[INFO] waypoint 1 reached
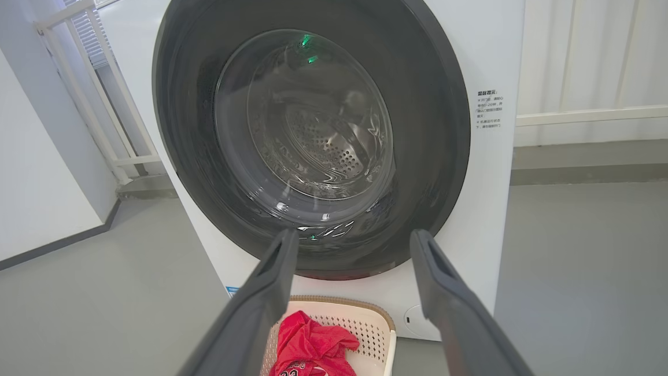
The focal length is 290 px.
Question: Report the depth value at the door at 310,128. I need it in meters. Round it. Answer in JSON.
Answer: {"result_m": 0.46}

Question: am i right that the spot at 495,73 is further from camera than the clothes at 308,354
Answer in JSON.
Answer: {"result": false}

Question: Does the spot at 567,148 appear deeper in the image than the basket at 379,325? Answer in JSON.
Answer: {"result": true}

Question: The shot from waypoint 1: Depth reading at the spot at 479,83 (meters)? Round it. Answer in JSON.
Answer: {"result_m": 0.33}

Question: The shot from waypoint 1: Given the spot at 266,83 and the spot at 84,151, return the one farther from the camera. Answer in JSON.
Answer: {"result": "spot at 84,151"}

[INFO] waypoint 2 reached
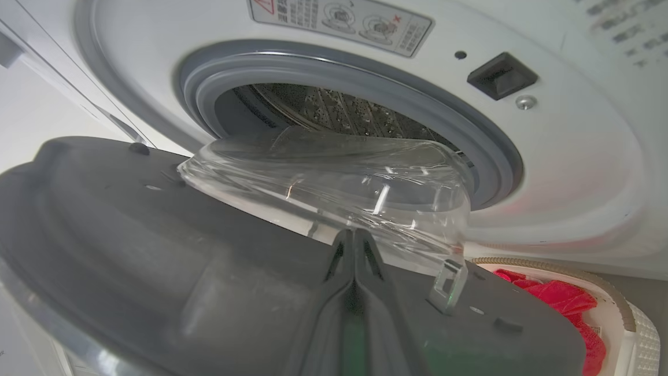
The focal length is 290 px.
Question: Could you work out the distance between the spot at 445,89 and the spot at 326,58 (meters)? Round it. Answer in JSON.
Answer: {"result_m": 0.07}

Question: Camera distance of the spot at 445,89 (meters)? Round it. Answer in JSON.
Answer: {"result_m": 0.15}

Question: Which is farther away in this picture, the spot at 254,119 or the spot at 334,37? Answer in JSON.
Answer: {"result": "spot at 254,119"}

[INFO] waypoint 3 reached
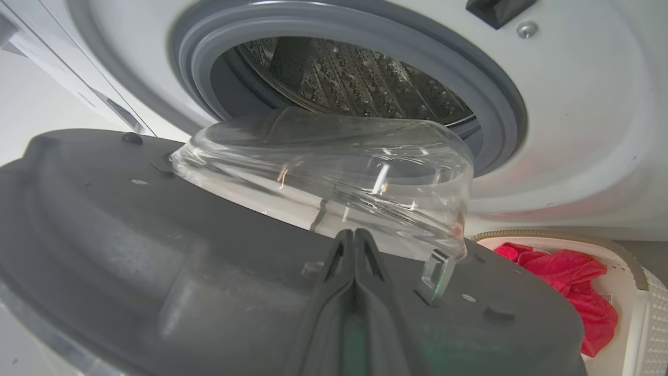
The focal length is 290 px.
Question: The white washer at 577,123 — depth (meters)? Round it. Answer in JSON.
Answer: {"result_m": 0.19}

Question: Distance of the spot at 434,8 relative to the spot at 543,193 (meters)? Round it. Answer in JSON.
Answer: {"result_m": 0.28}

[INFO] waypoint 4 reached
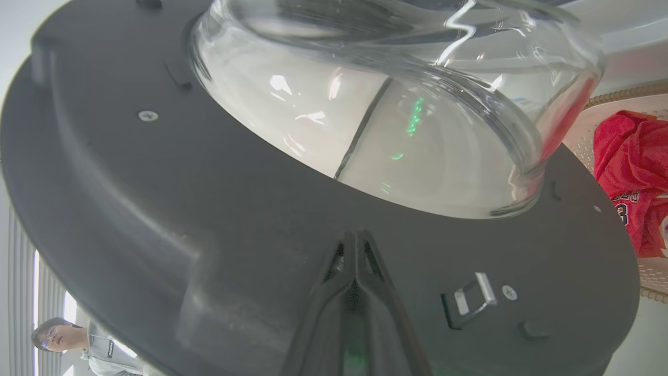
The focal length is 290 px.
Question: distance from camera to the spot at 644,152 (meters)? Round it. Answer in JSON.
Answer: {"result_m": 0.31}

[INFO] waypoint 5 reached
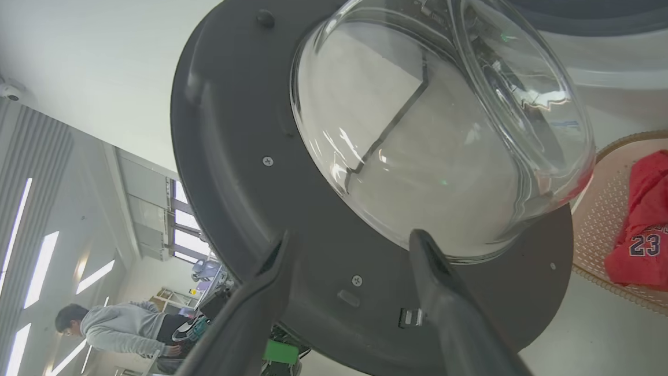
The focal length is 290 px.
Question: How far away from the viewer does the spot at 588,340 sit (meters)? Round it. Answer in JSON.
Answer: {"result_m": 0.44}

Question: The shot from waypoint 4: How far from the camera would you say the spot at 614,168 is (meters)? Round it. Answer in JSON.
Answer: {"result_m": 0.35}

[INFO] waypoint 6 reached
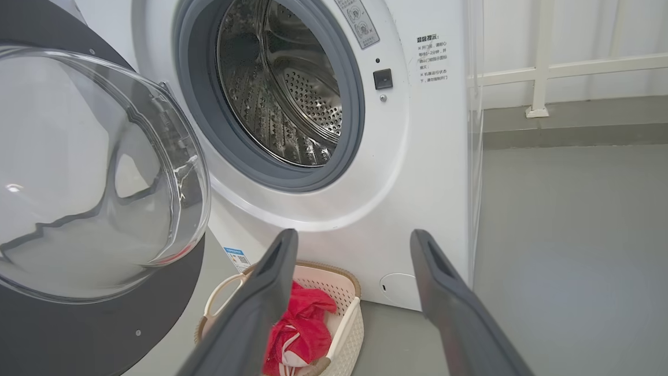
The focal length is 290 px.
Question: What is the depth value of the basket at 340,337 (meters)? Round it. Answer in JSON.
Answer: {"result_m": 0.40}

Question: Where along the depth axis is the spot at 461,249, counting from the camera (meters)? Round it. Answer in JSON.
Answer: {"result_m": 0.41}

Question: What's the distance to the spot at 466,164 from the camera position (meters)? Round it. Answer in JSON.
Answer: {"result_m": 0.34}

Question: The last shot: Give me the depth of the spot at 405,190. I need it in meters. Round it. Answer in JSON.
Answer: {"result_m": 0.39}

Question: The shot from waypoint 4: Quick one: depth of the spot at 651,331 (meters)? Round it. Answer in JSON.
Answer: {"result_m": 0.35}

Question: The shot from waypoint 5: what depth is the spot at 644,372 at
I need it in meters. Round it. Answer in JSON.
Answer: {"result_m": 0.36}

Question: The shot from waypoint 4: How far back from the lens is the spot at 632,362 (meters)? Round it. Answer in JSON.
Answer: {"result_m": 0.36}

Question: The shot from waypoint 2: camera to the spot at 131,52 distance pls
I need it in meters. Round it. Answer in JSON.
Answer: {"result_m": 0.20}

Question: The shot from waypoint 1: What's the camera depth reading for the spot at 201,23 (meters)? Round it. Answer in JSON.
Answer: {"result_m": 0.37}

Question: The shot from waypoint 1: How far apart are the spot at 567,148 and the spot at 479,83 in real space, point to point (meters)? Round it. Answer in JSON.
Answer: {"result_m": 1.10}

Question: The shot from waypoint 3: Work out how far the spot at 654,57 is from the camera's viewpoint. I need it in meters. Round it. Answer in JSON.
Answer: {"result_m": 0.11}

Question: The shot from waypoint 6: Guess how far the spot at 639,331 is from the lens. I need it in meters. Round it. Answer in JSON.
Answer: {"result_m": 0.41}

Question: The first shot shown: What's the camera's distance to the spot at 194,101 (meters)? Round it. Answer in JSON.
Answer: {"result_m": 0.44}

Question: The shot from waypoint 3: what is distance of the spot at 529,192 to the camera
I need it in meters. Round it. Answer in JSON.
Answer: {"result_m": 0.33}

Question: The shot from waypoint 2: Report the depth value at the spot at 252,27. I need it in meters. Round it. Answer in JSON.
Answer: {"result_m": 0.14}

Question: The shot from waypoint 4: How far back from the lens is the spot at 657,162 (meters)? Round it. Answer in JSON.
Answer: {"result_m": 0.30}

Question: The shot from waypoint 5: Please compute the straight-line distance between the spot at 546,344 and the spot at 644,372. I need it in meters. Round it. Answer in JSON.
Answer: {"result_m": 0.16}

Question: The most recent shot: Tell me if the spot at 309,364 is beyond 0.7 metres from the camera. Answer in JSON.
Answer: {"result": false}

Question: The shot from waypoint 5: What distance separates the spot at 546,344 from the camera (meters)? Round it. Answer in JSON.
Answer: {"result_m": 0.51}

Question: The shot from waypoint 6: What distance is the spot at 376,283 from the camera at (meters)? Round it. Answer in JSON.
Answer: {"result_m": 0.54}

